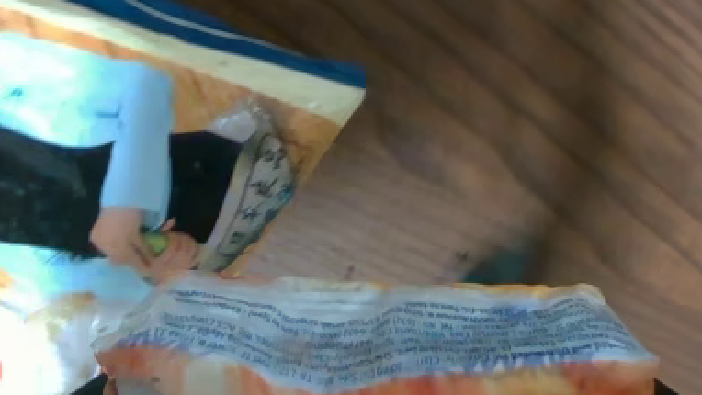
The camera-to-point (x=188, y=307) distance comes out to 2.9 inches.
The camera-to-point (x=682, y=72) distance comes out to 7.8 inches.
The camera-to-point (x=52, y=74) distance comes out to 4.3 inches.
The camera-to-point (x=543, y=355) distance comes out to 2.6 inches.
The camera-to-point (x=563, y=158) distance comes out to 7.6 inches.
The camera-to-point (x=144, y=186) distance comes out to 4.5 inches.
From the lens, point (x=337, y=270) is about 7.3 inches away.
